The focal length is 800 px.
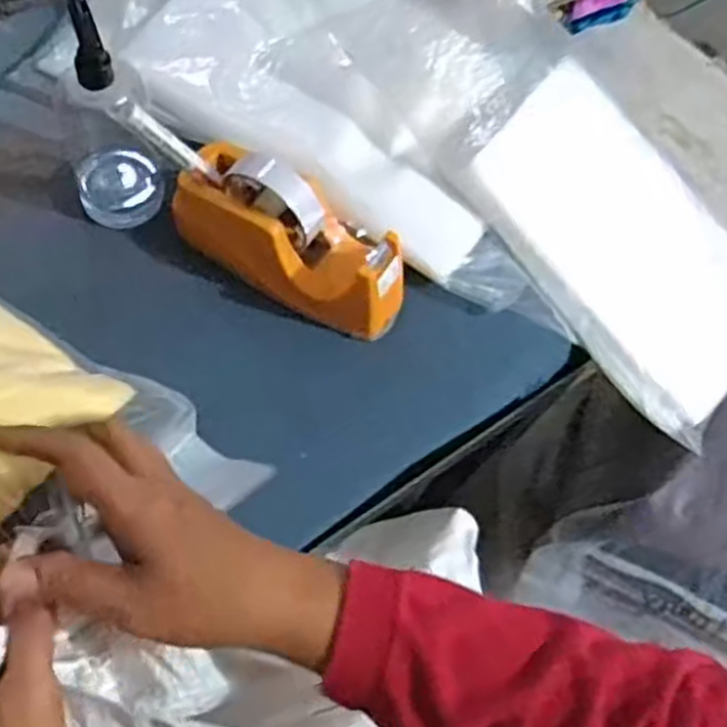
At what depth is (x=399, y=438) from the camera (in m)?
0.640

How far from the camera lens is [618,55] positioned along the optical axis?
35.19 inches

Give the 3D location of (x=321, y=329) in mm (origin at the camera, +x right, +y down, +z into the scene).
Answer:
(-35, -28, 644)

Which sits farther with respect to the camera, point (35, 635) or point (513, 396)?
point (513, 396)

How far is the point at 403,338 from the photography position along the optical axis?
0.655 metres

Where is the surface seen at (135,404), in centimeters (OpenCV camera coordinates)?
(-13.5, 2.4, 46.4)

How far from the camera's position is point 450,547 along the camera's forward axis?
0.657 m

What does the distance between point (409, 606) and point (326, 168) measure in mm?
441

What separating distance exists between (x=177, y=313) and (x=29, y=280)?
5.17 inches

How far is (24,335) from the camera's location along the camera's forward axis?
45.7 centimetres

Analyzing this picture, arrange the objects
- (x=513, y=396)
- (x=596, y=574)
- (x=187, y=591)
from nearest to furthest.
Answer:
(x=187, y=591), (x=513, y=396), (x=596, y=574)

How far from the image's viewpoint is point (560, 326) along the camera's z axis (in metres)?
0.700

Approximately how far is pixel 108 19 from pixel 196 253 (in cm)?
24.1

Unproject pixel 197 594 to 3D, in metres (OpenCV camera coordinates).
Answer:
(-0.067, 0.092, 0.320)

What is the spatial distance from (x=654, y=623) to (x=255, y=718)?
584mm

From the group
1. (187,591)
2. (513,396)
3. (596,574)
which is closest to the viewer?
(187,591)

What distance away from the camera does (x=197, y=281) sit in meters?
0.661

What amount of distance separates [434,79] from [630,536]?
50.7 centimetres

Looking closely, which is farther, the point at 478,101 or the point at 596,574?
the point at 596,574

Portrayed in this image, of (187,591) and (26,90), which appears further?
(26,90)

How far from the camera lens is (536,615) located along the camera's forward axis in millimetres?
353

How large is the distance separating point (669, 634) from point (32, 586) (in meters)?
0.775

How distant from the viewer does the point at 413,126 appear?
68.3 cm
